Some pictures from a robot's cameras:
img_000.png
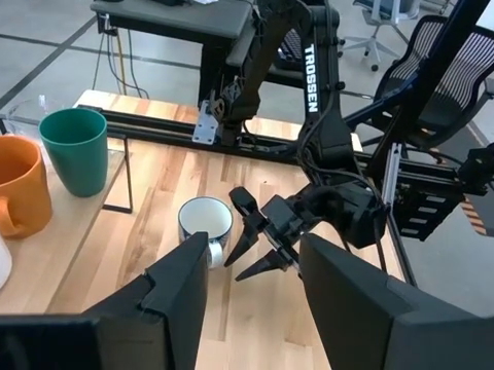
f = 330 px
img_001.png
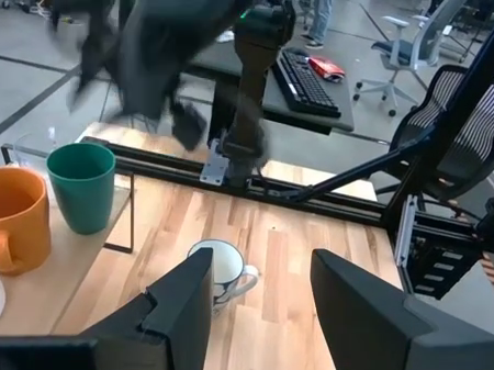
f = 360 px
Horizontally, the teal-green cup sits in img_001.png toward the left.
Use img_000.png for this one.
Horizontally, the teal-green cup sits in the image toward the left.
